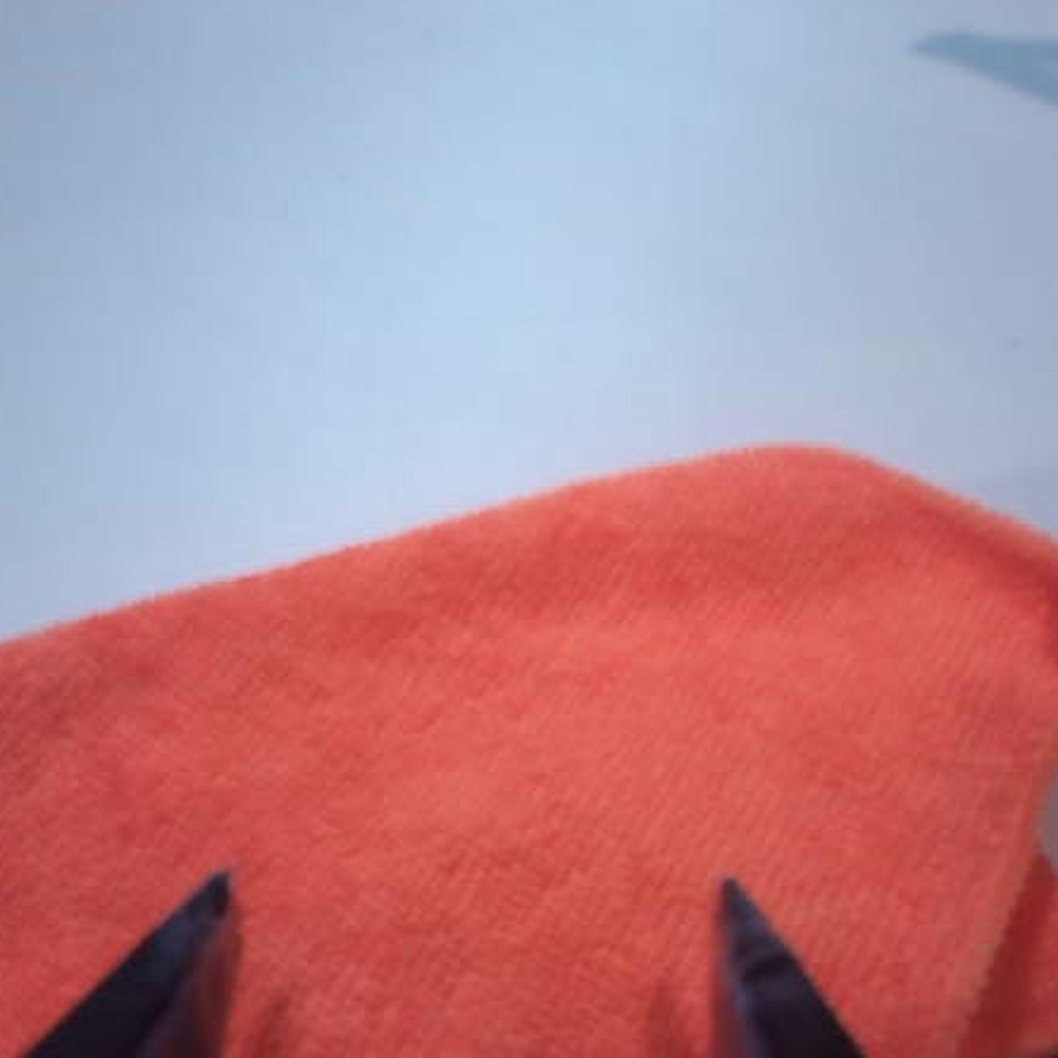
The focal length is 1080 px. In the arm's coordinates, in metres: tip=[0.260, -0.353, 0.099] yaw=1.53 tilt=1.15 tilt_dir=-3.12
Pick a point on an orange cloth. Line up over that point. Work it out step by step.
Orange cloth: pixel (477, 749)
Going straight down, the gripper lands at: (552, 1044)
Error right in the image ≈ -0.013 m
Error up in the image ≈ 0.042 m
Image right, in the arm's axes = (cos(yaw), sin(yaw)) = (cos(1.53), sin(1.53)) = (0.041, 0.999)
Image up, in the arm's axes = (-sin(yaw), cos(yaw)) = (-0.999, 0.041)
Move = error right · image right + error up · image up = -0.013 · (0.041, 0.999) + 0.042 · (-0.999, 0.041) = (-0.042, -0.011) m
New position = tip + move = (0.260, -0.353) + (-0.042, -0.011) = (0.218, -0.364) m
Distance to move = √((-0.042)² + (-0.011)²) = 0.043 m
Already lined up (within 0.02 m)? 0.043 ≥ 0.02, so no
